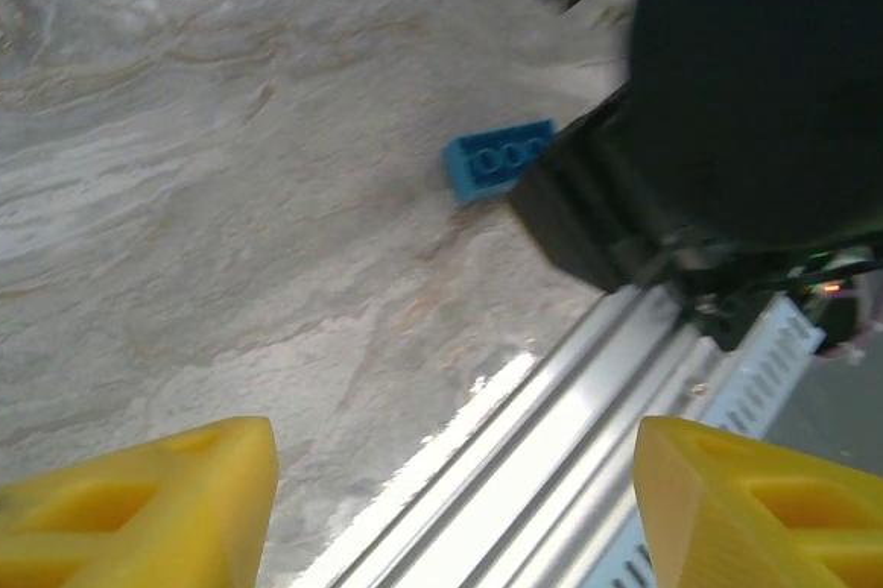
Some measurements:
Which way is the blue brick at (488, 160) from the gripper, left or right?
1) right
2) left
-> 1)
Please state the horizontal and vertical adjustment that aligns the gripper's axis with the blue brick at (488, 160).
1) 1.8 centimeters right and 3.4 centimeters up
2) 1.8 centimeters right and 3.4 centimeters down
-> 2)
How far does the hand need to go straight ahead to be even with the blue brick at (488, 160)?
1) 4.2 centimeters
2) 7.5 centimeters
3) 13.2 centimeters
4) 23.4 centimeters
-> 4)
